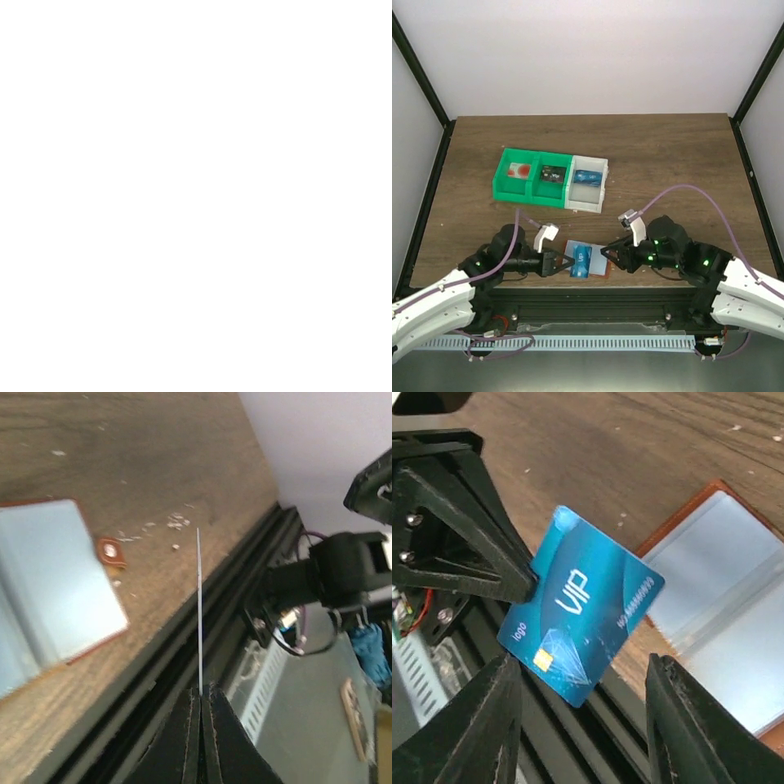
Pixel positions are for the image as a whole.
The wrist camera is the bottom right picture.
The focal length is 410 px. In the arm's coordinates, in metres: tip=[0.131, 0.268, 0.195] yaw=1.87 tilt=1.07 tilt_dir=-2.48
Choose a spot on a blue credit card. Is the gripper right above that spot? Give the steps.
Blue credit card: at (581, 607)
Where the gripper would land: (754, 728)
Error right in the picture ≈ -0.039 m
Error up in the picture ≈ 0.042 m
Picture right, in the arm's axes = (cos(yaw), sin(yaw)) = (cos(1.87), sin(1.87)) = (-0.295, 0.956)
Picture up, in the arm's axes = (-sin(yaw), cos(yaw)) = (-0.956, -0.295)
Move = error right × picture right + error up × picture up = -0.039 × (-0.295, 0.956) + 0.042 × (-0.956, -0.295) = (-0.029, -0.050) m
Target = tip + move = (0.131, 0.268) + (-0.029, -0.050) = (0.102, 0.218) m
Length of the move = √((-0.029)² + (-0.050)²) = 0.058 m
Lined up (within 0.02 m)? 0.058 ≥ 0.02, so no
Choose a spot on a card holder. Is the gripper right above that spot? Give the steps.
Card holder: at (770, 630)
Where the gripper would land: (754, 728)
Error right in the picture ≈ 0.018 m
Error up in the picture ≈ 0.050 m
Picture right, in the arm's axes = (cos(yaw), sin(yaw)) = (cos(1.87), sin(1.87)) = (-0.295, 0.956)
Picture up, in the arm's axes = (-sin(yaw), cos(yaw)) = (-0.956, -0.295)
Move = error right × picture right + error up × picture up = 0.018 × (-0.295, 0.956) + 0.050 × (-0.956, -0.295) = (-0.053, 0.002) m
Target = tip + move = (0.131, 0.268) + (-0.053, 0.002) = (0.078, 0.270) m
Length of the move = √((-0.053)² + 0.002²) = 0.053 m
Lined up (within 0.02 m)? 0.053 ≥ 0.02, so no
